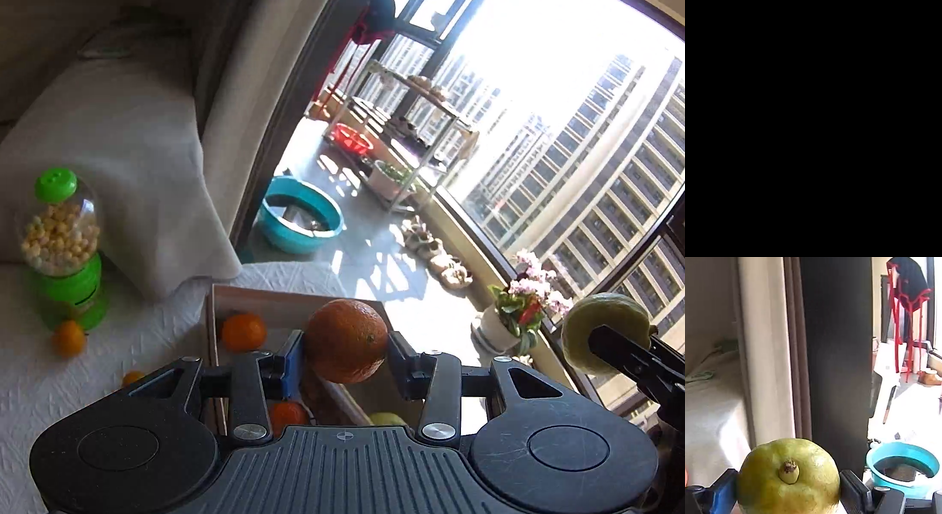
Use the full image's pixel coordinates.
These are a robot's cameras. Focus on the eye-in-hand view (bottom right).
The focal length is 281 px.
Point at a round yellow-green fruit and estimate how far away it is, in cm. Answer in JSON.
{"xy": [788, 490], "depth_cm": 11.0}
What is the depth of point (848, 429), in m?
1.088
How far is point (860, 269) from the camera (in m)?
0.845
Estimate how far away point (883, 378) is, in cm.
139.1
